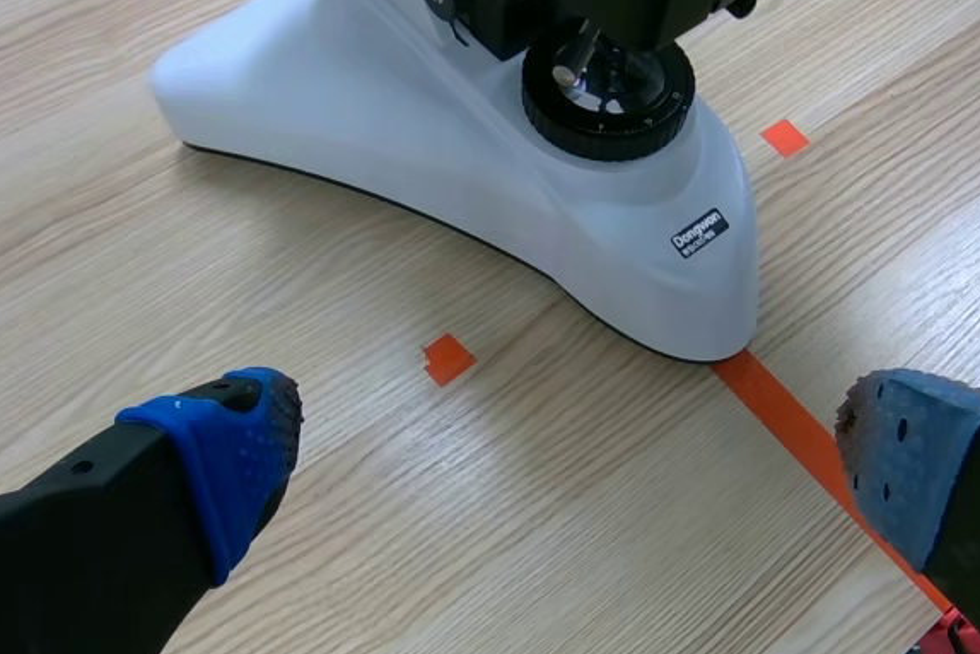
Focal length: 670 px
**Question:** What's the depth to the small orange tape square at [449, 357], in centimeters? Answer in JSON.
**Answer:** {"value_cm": 29.5}

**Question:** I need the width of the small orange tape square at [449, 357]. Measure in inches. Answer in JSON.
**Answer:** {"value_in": 0.7}

